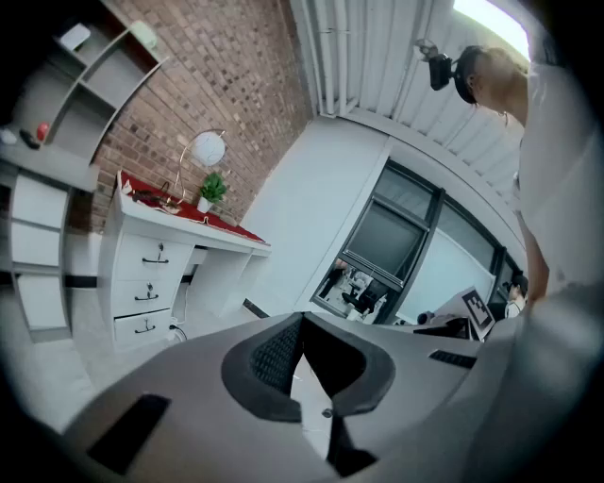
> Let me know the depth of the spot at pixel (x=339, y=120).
Maybe 158.4 cm.
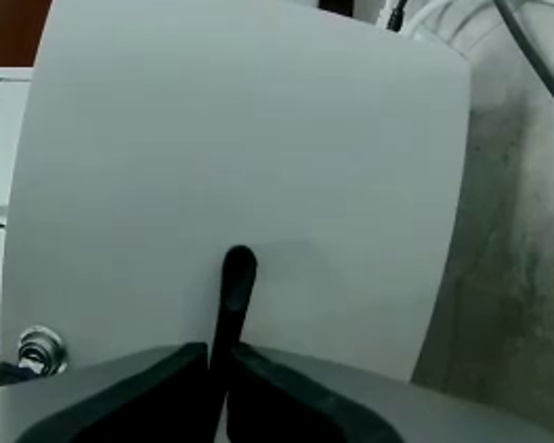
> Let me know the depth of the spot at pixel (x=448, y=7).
Maybe 25.3 cm.
